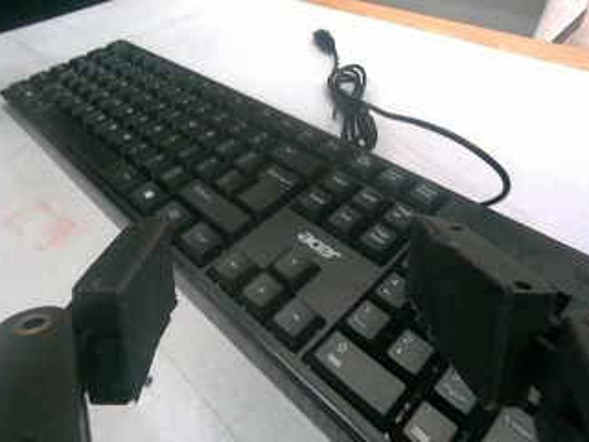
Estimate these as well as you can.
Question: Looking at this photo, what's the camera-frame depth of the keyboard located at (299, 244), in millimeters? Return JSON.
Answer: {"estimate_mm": 194}

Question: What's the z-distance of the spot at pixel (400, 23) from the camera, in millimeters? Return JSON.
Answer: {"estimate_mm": 449}

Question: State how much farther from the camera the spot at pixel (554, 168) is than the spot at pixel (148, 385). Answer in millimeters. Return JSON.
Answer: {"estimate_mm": 106}

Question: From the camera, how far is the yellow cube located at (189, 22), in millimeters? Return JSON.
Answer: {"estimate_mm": null}

